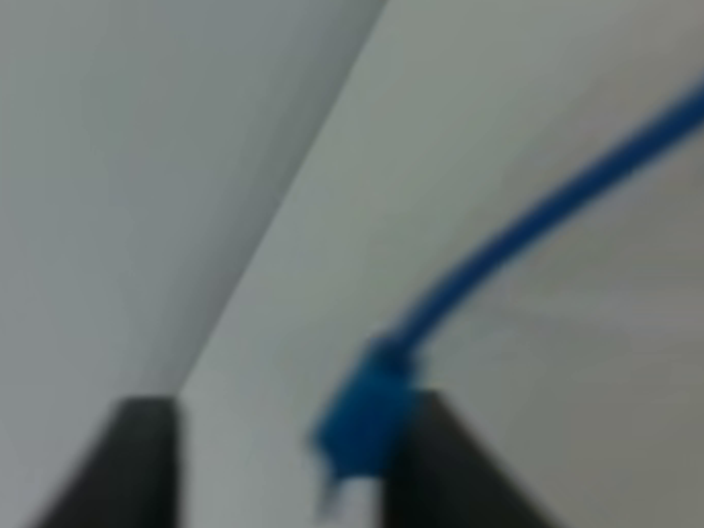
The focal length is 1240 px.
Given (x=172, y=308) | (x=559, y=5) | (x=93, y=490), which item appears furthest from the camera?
(x=172, y=308)

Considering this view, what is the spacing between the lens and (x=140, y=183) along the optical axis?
0.343 m

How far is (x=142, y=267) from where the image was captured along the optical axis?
368 mm

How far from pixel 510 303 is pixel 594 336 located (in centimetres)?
2.7

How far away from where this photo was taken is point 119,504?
0.098 meters

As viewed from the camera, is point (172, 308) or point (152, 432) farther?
point (172, 308)

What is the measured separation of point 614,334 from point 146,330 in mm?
152

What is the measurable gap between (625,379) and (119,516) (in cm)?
22.4

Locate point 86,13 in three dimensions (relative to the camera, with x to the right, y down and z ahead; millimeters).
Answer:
(-64, -61, 296)

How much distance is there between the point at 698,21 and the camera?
28.4 cm

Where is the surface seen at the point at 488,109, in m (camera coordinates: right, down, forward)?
(0.033, -0.038, 0.306)

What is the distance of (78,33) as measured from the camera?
0.984 feet

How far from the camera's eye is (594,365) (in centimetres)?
31.2

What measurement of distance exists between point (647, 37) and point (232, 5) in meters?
0.098

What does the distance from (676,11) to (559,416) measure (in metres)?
0.103

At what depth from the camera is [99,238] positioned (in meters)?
0.356

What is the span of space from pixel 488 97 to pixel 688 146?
4.8cm

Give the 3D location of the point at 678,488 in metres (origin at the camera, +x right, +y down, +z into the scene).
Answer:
(0.072, 0.049, 0.290)

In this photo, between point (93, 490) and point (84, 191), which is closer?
point (93, 490)

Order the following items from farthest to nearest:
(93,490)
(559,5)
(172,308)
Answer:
(172,308)
(559,5)
(93,490)

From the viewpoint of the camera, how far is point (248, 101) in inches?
12.93

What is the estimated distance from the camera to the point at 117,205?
1.140ft

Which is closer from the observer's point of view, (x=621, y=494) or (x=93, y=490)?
(x=93, y=490)
